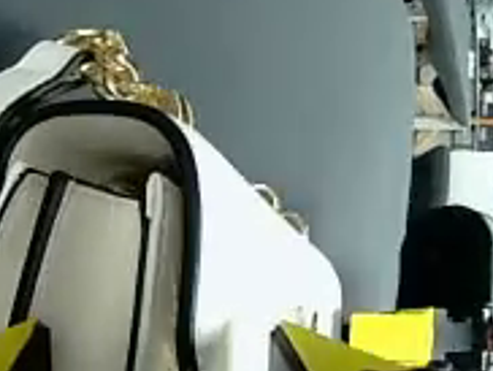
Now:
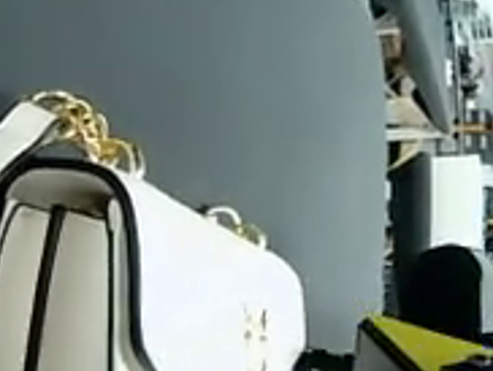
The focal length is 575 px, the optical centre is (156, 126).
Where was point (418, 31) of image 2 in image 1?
[444, 19]
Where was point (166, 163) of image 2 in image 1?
hidden
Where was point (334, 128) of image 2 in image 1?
[367, 111]
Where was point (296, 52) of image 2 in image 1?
[336, 27]
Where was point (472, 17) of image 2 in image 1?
out of view
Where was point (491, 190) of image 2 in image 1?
out of view
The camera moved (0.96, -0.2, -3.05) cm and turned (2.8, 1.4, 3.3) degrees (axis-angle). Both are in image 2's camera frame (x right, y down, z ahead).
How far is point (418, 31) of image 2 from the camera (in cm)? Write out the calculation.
Same point in image 1: (444, 19)
Lens distortion: too large to triangulate
Estimated depth ≈ 159.0 cm
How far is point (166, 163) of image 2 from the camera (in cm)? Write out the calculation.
Same point in image 1: hidden, so can't triangulate
Estimated depth ≈ 29.3 cm
